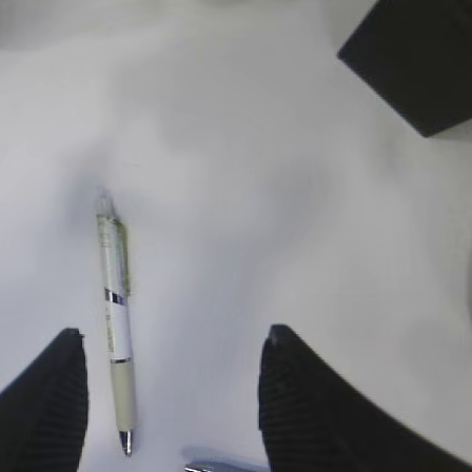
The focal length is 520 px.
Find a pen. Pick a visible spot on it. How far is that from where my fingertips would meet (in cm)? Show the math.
Where the fingertips would meet: at (170, 341), depth ≈ 12.1 cm
Pen: at (112, 231), depth ≈ 29.8 cm
Forward = object depth − fingertip depth = 29.8 − 12.1 = 17.7 cm
Right of the fingertips ≈ -3.6 cm
Down from the fingertips ≈ -2.6 cm
Distance = √(forward² + right² + down²) = √(17.7² + (-3.6)² + (-2.6)²) = 18.2 cm
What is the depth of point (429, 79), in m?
0.257
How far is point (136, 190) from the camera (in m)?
0.307
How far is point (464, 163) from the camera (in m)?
0.301
